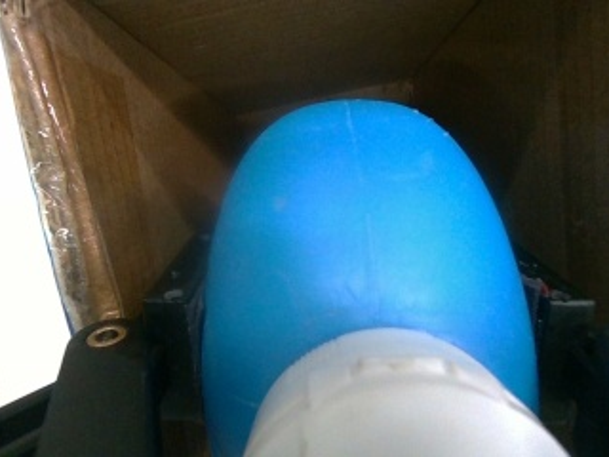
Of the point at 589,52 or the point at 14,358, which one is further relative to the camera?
the point at 14,358

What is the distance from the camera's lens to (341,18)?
0.355 ft

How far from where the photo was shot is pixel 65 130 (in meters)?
0.064

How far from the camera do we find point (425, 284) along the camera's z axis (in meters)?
0.061

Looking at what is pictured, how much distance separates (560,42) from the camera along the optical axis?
0.272 ft

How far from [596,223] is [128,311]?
0.089 metres

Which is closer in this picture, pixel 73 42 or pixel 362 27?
pixel 73 42

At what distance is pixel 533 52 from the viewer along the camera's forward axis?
92 mm

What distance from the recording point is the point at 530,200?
99 millimetres

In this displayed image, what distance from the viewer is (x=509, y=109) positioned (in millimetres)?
107

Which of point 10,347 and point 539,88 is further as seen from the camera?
point 10,347

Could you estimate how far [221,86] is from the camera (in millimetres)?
144

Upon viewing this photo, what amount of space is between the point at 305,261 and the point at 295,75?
0.109m

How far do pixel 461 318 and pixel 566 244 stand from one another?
0.114ft

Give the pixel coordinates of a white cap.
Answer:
[398, 400]

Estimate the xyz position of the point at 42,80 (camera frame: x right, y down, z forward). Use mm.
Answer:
(-39, -22, 61)

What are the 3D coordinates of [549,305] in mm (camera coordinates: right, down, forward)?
(42, 13, 70)

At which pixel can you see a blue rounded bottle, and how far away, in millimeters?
[370,237], 63 millimeters
